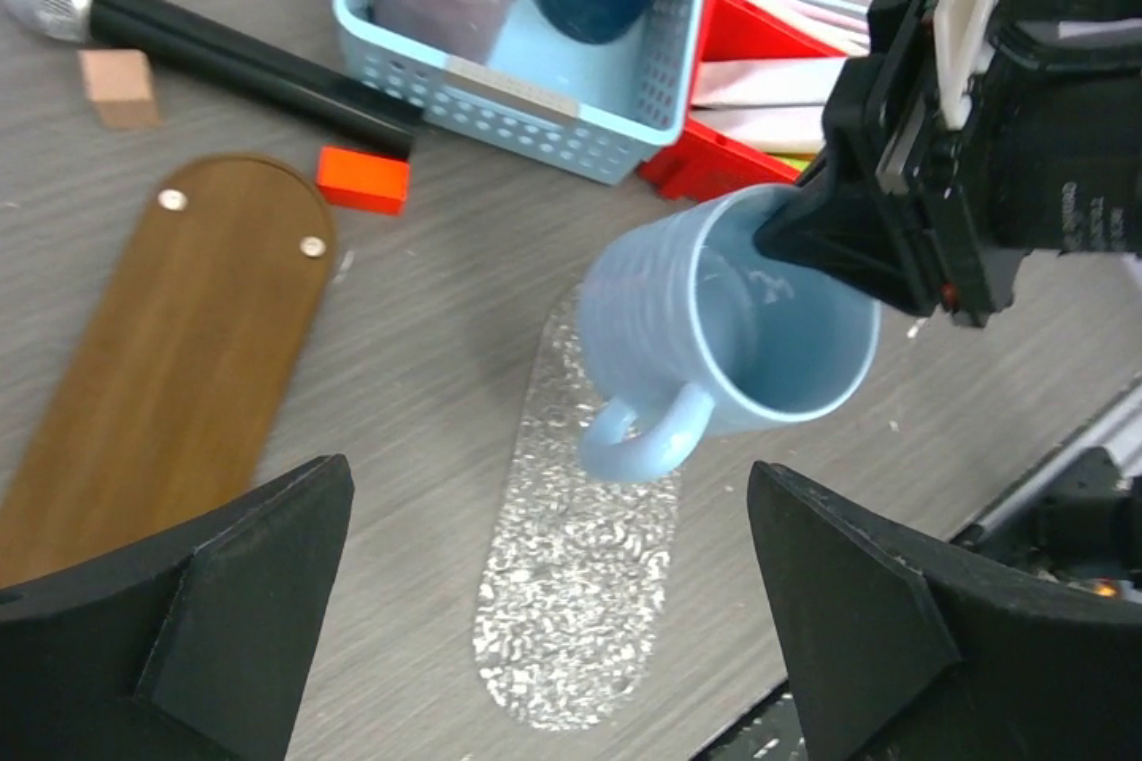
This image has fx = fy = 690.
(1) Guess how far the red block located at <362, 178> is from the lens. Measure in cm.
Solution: Roughly 41.0 cm from the viewpoint.
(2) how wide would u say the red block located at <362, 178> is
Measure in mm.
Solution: About 35 mm, judging by the image.
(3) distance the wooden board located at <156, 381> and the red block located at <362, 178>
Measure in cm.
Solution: Around 16.2 cm, point to point.
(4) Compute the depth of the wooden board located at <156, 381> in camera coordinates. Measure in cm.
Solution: Somewhere near 35.2 cm.
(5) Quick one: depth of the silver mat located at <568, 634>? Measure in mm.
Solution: Depth: 420 mm.
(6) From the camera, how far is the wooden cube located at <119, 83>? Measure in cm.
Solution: I'd say 37.1 cm.
